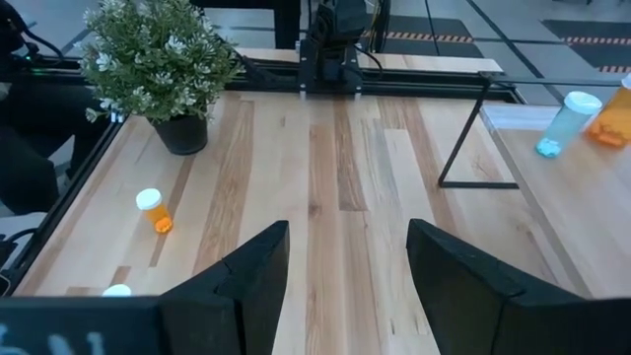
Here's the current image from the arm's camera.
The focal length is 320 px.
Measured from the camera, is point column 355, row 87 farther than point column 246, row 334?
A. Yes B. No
A
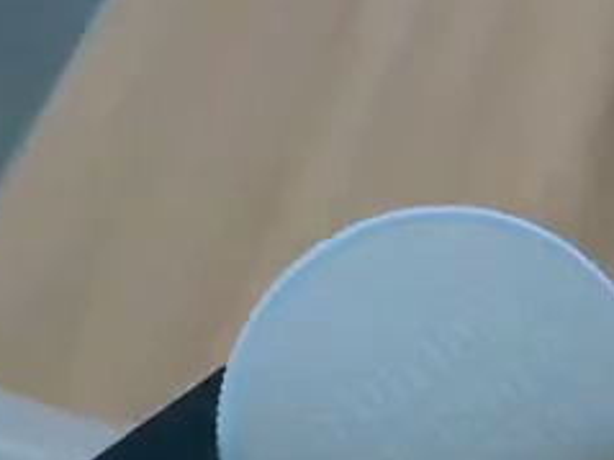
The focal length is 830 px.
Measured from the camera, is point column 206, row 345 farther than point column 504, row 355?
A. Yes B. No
A
